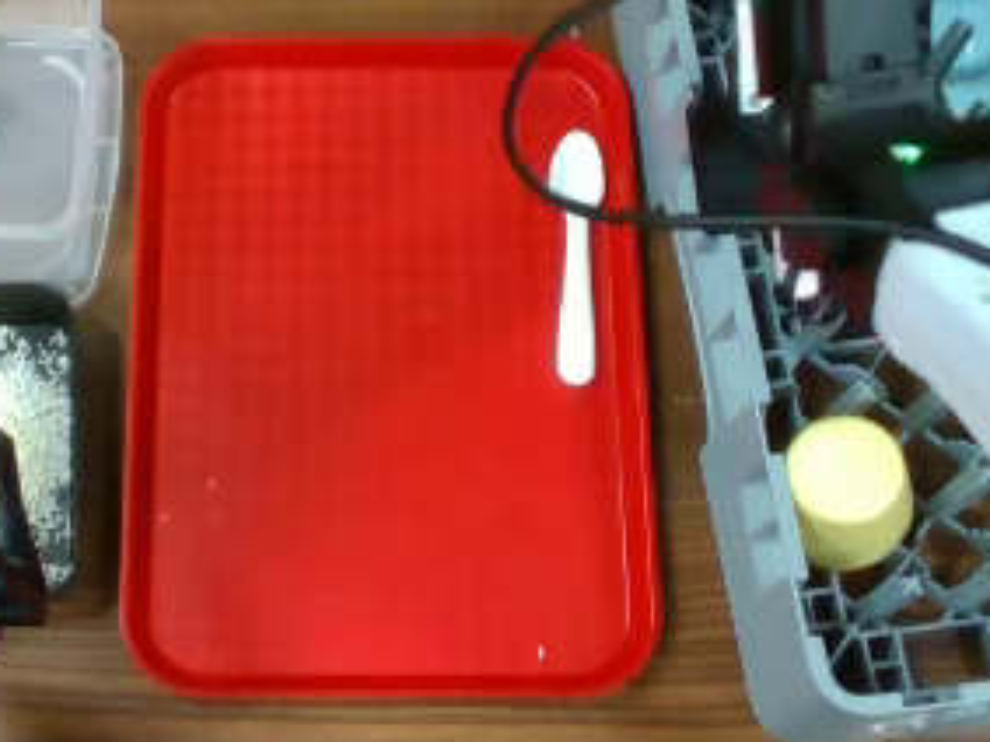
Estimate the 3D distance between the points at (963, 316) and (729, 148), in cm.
24.0
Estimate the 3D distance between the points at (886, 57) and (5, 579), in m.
0.420
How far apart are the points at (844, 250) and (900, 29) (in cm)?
9.8
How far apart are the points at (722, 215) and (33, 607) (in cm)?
37.1
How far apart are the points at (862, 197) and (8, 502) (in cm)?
39.2
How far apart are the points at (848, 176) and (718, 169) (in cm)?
17.9
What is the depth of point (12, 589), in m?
0.696
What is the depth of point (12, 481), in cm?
73.3
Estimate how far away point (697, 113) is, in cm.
75.2
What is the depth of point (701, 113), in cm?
75.2
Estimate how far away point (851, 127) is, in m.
0.625
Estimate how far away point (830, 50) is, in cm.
61.6
